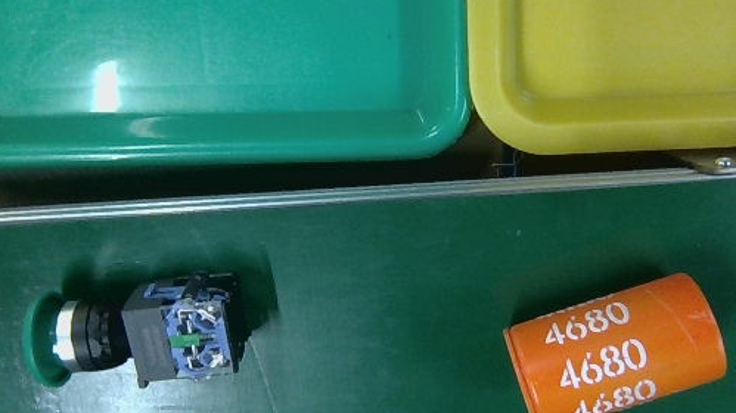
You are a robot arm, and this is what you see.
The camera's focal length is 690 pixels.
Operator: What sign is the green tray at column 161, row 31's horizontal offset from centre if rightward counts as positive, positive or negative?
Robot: Negative.
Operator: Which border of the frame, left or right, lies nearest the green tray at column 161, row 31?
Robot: Left.
